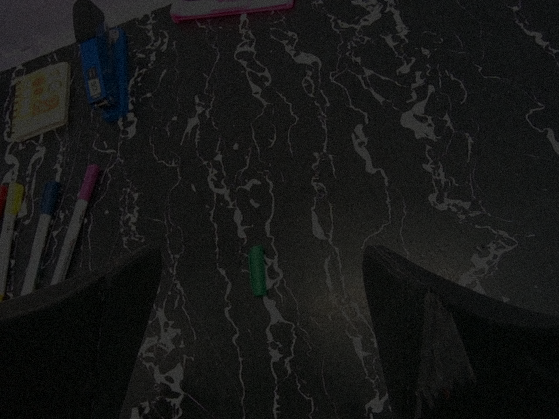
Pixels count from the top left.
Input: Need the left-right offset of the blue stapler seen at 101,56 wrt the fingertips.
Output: 19.3 cm to the left
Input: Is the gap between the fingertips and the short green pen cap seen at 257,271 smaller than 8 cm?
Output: No
